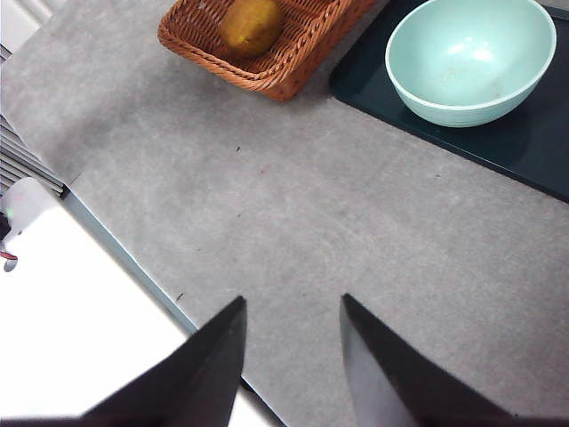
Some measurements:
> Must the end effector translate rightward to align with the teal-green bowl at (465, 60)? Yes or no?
Yes
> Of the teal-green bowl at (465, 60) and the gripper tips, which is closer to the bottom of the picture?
The gripper tips
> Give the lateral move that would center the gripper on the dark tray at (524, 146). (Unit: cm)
right by 18.2
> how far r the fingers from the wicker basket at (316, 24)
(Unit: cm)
31.4
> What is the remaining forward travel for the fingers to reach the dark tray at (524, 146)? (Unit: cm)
20.9
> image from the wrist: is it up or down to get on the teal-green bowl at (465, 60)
up
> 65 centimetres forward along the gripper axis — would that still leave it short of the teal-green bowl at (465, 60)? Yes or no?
No
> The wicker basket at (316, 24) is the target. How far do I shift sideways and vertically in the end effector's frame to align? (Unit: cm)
right by 2.3, up by 9.9
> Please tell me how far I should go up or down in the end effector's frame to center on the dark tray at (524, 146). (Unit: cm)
up by 0.6
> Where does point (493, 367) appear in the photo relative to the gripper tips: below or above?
Below
